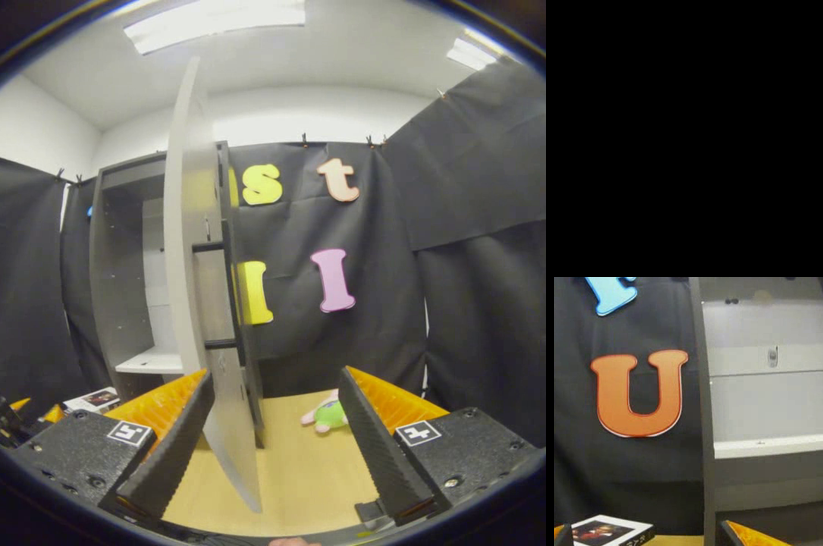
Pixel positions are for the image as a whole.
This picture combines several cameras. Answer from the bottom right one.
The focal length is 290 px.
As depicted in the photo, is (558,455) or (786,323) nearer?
(786,323)

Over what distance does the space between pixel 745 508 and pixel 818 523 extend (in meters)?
0.188

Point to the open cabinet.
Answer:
(792, 434)

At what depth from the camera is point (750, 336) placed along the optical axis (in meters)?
0.671

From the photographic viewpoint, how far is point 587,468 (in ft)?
2.790

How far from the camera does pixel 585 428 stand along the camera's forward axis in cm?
86.7

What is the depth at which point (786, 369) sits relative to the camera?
2.133 feet

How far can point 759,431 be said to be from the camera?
0.654 m

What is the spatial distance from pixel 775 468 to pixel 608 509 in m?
0.531

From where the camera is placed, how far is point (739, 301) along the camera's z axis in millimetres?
680

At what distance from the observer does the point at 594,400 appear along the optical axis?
2.888 feet

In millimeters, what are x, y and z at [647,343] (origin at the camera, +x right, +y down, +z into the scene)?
(-129, -249, 898)

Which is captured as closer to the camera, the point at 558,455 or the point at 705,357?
the point at 705,357

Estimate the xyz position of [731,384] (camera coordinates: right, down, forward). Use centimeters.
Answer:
(10.0, -7.1, 65.9)

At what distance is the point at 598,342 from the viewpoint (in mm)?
918

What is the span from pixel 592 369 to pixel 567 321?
23.6 centimetres

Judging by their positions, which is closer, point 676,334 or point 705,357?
point 705,357

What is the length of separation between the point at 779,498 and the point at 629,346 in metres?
0.681
